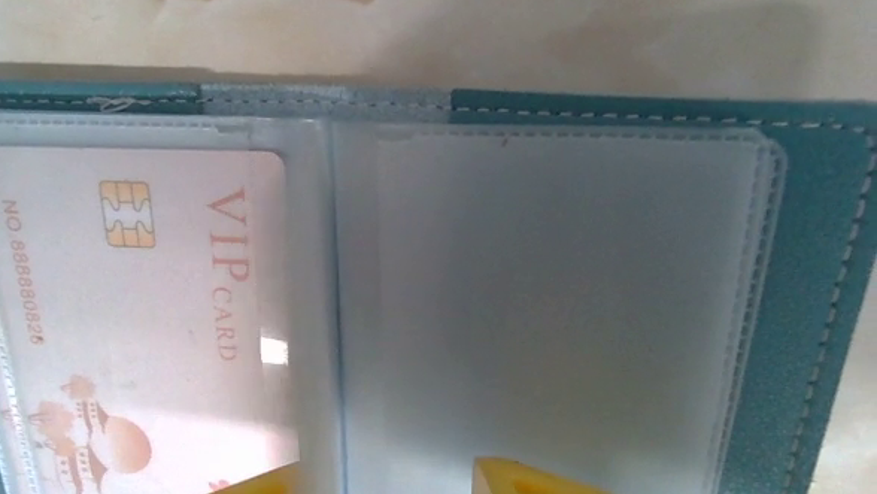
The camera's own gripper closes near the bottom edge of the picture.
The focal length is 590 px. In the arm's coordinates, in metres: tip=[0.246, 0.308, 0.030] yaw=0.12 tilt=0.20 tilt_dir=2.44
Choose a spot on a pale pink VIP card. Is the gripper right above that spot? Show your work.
Pale pink VIP card: at (136, 258)
Going straight down, the gripper lands at: (415, 427)
Error right in the picture: about -0.050 m
Error up in the picture: about 0.032 m
Picture right, in the arm's axes = (cos(yaw), sin(yaw)) = (cos(0.12), sin(0.12)) = (0.993, 0.120)
Picture up, in the arm's axes = (-sin(yaw), cos(yaw)) = (-0.120, 0.993)
Move = error right * picture right + error up * picture up = -0.050 * (0.993, 0.120) + 0.032 * (-0.120, 0.993) = (-0.053, 0.026) m
Target = tip + move = (0.246, 0.308) + (-0.053, 0.026) = (0.193, 0.334) m
Length of the move = sqrt((-0.053)^2 + 0.026^2) = 0.059 m
Lined up (within 0.02 m)? 0.059 >= 0.02, so no
